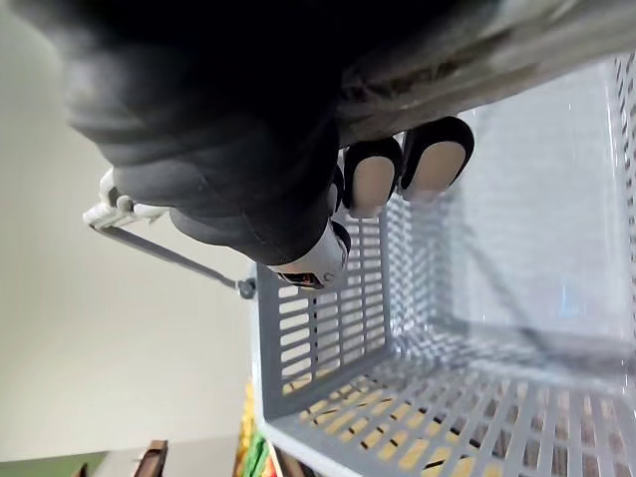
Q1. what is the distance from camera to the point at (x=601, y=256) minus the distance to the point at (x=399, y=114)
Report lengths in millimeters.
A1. 187

